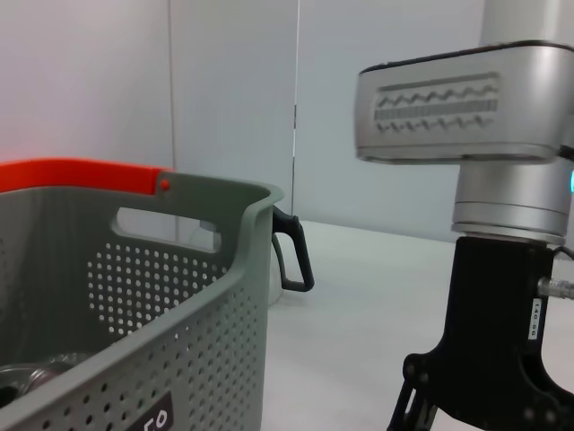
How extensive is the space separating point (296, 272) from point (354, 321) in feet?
0.510

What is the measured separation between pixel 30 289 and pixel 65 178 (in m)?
0.104

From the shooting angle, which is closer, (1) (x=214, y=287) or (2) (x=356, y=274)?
(1) (x=214, y=287)

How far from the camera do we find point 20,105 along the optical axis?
0.465 metres

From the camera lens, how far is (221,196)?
1.406ft

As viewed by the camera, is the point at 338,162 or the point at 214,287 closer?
the point at 214,287

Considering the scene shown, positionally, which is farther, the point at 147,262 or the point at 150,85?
the point at 150,85

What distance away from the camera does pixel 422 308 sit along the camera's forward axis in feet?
2.131

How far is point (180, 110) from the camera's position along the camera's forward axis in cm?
65.4

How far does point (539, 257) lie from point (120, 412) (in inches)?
8.09

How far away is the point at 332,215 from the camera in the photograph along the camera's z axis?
3.306 ft

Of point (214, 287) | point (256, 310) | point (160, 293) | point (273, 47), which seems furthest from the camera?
point (273, 47)

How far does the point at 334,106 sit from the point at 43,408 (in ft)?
2.667

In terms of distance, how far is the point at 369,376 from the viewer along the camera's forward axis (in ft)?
1.655

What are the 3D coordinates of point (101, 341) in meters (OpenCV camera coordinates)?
(-0.167, 0.114, 0.513)

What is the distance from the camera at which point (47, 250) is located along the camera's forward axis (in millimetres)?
492

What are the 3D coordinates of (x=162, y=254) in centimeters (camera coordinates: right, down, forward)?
(-10.1, 3.0, 46.9)

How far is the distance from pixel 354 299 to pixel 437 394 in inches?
15.29

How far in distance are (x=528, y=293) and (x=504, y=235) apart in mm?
28

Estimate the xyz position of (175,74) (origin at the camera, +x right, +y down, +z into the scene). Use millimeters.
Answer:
(-122, -167, 636)

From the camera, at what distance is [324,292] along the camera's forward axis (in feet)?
2.266

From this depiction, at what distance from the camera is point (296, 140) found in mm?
998

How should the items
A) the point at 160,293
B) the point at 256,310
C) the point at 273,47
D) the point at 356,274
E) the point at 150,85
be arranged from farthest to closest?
1. the point at 273,47
2. the point at 356,274
3. the point at 150,85
4. the point at 160,293
5. the point at 256,310
